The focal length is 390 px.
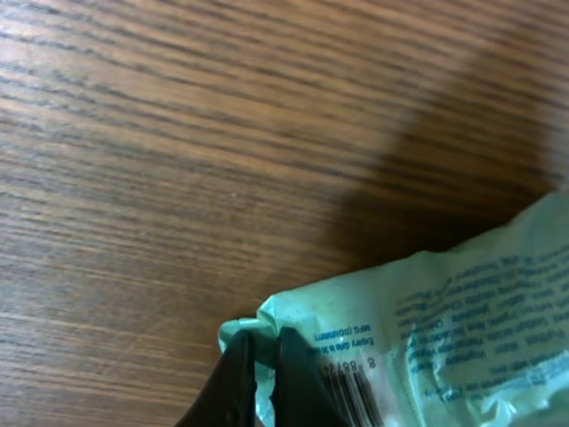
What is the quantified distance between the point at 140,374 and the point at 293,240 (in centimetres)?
5.2

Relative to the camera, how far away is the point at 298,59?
0.08 meters

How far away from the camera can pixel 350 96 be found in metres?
0.09

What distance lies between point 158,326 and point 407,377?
5.9 cm

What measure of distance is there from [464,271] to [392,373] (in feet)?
0.09

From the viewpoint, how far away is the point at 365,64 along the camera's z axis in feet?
0.28

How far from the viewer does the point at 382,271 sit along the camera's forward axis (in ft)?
0.31

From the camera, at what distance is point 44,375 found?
93mm

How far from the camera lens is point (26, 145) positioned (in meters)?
0.08

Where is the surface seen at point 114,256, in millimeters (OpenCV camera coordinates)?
(-40, 10, 88)

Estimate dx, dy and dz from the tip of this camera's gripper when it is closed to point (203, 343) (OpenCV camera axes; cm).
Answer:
(-1.5, -0.1, 0.1)

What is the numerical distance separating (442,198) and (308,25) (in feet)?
0.17

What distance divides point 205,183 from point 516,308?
0.07 meters

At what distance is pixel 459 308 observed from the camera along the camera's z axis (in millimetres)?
80

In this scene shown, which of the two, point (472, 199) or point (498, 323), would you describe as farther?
point (472, 199)

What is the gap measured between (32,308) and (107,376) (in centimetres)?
2.5

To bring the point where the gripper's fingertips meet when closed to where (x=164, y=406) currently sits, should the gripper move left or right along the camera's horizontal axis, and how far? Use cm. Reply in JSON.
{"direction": "left", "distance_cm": 2.7}

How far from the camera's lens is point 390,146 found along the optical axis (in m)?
0.09

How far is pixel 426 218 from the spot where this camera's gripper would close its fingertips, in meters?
0.05

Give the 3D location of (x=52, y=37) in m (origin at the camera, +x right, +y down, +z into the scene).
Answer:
(-0.047, -0.036, 0.076)

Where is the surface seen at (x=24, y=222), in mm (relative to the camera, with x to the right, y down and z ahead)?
(-59, 2, 84)

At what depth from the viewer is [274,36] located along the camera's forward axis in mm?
82
